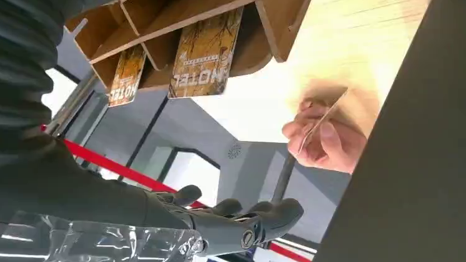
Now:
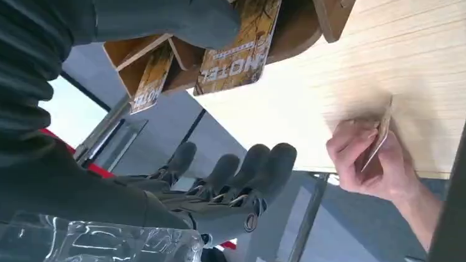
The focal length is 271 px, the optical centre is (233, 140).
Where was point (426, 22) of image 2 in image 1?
[372, 18]
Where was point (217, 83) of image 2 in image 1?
[188, 90]
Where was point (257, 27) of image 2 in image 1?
[220, 41]
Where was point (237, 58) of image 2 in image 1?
[204, 68]
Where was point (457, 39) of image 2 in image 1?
[397, 34]
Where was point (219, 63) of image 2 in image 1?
[189, 70]
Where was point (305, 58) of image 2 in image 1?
hidden
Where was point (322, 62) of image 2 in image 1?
hidden
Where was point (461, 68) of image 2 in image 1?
[402, 58]
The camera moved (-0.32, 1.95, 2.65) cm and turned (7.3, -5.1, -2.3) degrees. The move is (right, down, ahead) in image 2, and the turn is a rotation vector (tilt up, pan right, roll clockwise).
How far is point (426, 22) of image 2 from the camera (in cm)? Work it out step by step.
Match in image 1: (372, 18)
Lens distortion: small
Corrected for the turn = (372, 18) rotated by (-7.3, 5.1, 2.3) degrees = (401, 59)
Shift in y = 59 - 22 = 37 px
Pixels from centre = 59 - 140 = -81 px
Depth = (focal length * move down - pixels from centre * move ahead) / shift = (271 * 1.95 - (-81) * 2.65) / 37 = (528.45 - (-214.65)) / 37 = 743.1 / 37 = 20.1 cm
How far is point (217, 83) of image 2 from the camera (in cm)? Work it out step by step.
Match in image 1: (188, 90)
Lens distortion: small
Corrected for the turn = (188, 90) rotated by (-7.3, 5.1, 2.3) degrees = (214, 124)
Shift in y = 124 - 83 = 41 px
Pixels from centre = 124 - 140 = -16 px
Depth = (focal length * move down - pixels from centre * move ahead) / shift = (271 * 1.95 - (-16) * 2.65) / 41 = (528.45 - (-42.4)) / 41 = 570.85 / 41 = 13.9 cm
